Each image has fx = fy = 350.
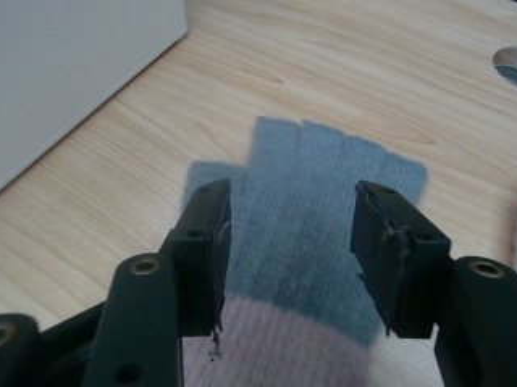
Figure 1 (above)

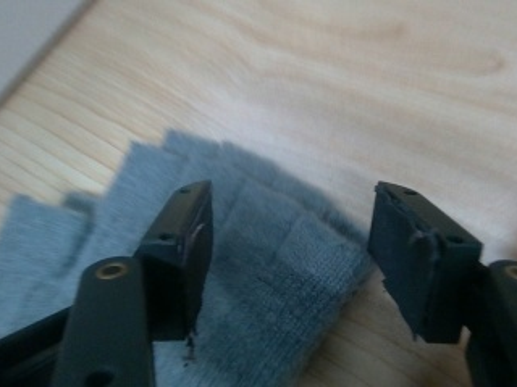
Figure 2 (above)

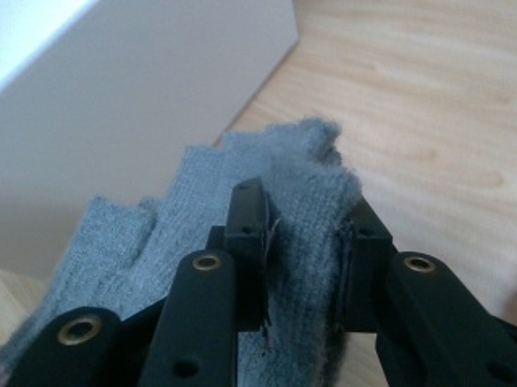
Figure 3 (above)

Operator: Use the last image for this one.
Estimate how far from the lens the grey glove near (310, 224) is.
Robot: The depth is 0.088 m.
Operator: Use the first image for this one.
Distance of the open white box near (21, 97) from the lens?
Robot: Estimated at 0.157 m.
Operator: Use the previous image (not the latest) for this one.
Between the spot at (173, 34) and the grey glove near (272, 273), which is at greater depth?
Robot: I'd go with the spot at (173, 34).
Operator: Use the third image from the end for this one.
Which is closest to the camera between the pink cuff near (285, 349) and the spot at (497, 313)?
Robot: The closer one is the spot at (497, 313).
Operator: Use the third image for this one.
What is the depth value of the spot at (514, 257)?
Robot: It's 0.197 m away.
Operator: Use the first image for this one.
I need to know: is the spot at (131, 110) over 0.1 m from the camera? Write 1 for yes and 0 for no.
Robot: 1
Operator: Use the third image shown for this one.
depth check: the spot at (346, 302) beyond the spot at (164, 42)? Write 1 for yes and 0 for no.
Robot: 0
